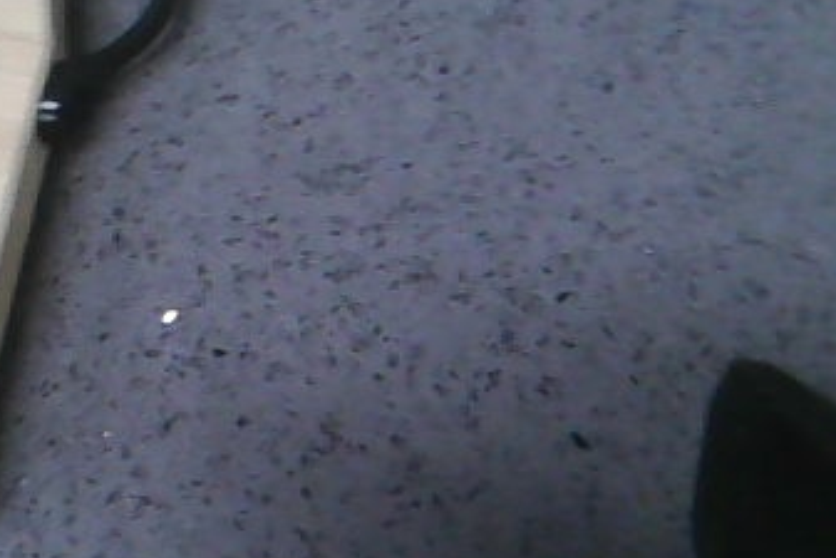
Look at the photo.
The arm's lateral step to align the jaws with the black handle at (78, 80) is 4.7cm left.
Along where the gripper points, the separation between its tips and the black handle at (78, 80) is 14.1cm.
